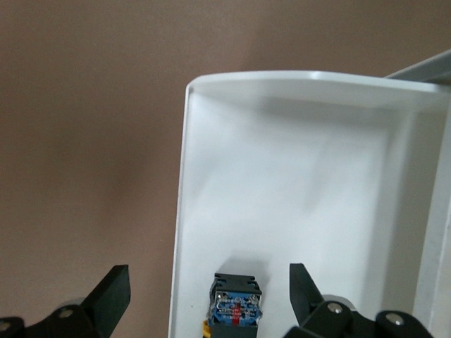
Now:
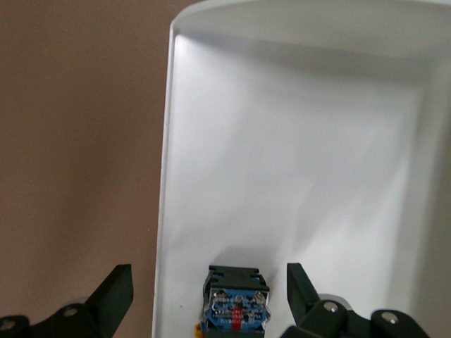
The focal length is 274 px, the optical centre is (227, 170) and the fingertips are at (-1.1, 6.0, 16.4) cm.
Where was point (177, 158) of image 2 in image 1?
[191, 188]
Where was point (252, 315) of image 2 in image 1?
[248, 312]
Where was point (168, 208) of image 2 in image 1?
[183, 228]
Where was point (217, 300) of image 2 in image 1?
[220, 300]
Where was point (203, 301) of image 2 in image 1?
[209, 301]
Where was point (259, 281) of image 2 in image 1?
[254, 286]
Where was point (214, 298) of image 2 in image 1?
[218, 299]
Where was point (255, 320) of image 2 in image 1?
[250, 316]
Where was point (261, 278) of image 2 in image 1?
[256, 284]
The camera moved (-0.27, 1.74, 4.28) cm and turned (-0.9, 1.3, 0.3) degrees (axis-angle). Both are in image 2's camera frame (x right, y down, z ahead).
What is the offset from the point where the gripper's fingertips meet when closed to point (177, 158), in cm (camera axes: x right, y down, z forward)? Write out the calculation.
Match in image 1: (191, 188)
Lens distortion: small
With the camera's turn undone = (191, 188) rotated by (0.9, -1.3, -0.3) degrees = (185, 184)
Disparity in y = 184 − 158 = 26 px
Pixels from centre = 184 − 170 = 14 px
Depth = (focal length × move down − pixels from centre × move ahead) ÷ disparity = (274 × 1.74 − 14 × 4.28) ÷ 26 = (476.76 − 59.92) ÷ 26 = 416.84 ÷ 26 = 16.0 cm
Right of the camera = (x − centre x) × depth ÷ focal length = (177 − 227) × 16.0 ÷ 274 = -2.9 cm
Down from the camera = (y − centre y) × depth ÷ focal length = (158 − 170) × 16.0 ÷ 274 = -0.7 cm
Offset = (right, down, depth) − fingertips = (-2.9, -0.7, 16.0) − (-1.1, 6.0, 16.4) = (-1.8, -6.7, -0.4) cm
Between the fingers? no
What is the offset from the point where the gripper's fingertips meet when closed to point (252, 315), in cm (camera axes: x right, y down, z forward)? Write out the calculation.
Match in image 1: (248, 312)
Lens distortion: small
With the camera's turn undone = (248, 312) rotated by (0.9, -1.3, -0.3) degrees = (242, 306)
Disparity in x = 242 − 252 = -10 px
Pixels from centre = 242 − 227 = 15 px
Depth = (focal length × move right − pixels from centre × move ahead) ÷ disparity = (274 × (-0.27) − 15 × 4.28) ÷ (-10) = (-73.98 − 64.2) ÷ (-10) = -138.18 ÷ (-10) = 13.8 cm
Right of the camera = (x − centre x) × depth ÷ focal length = (252 − 227) × 13.8 ÷ 274 = 1.3 cm
Down from the camera = (y − centre y) × depth ÷ focal length = (315 − 170) × 13.8 ÷ 274 = 7.3 cm
Offset = (right, down, depth) − fingertips = (1.3, 7.3, 13.8) − (-1.1, 6.0, 16.4) = (2.4, 1.3, -2.6) cm
Between the fingers? maybe
